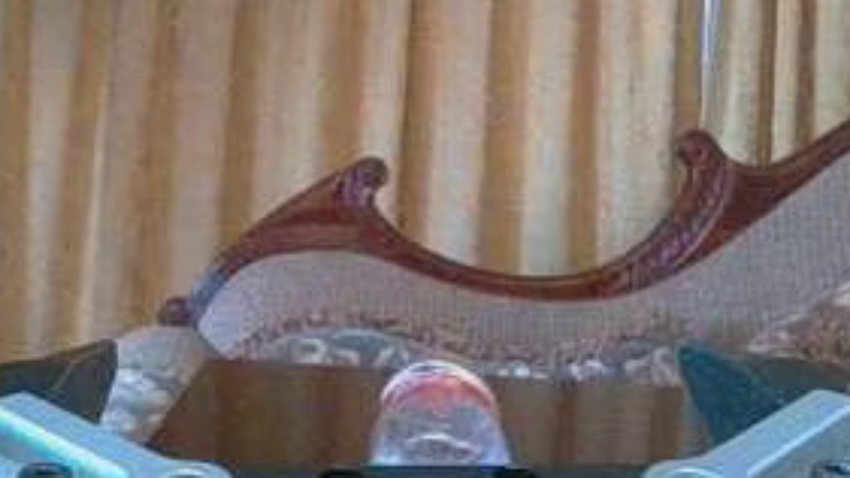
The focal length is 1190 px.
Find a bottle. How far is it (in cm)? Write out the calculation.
Position in the image: (434, 412)
Endpoints: (379, 412), (497, 412)
Span in pixels = 497 − 379 = 118 px
Real span ≈ 5.7 cm
Distance = focal length × real span / span in pixels = 1190 × 5.7 / 118 = 57.5 cm
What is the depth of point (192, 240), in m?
2.57
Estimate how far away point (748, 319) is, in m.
1.93
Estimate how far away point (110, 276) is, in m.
2.59
